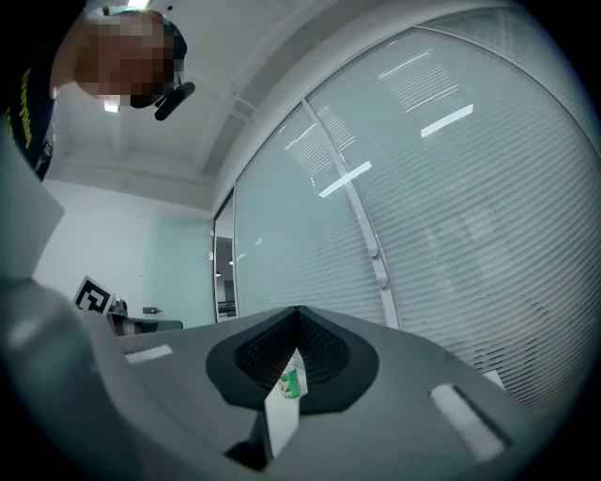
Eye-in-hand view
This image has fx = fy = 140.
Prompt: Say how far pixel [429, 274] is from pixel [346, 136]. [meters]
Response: 0.631 meters

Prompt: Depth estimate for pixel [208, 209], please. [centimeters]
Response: 213.6 centimeters

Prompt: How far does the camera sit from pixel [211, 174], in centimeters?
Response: 240.9 centimeters

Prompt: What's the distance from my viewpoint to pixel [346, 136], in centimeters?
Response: 54.8 centimeters

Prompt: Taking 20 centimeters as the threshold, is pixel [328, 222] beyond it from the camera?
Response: Yes

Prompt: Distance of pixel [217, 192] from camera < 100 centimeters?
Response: No

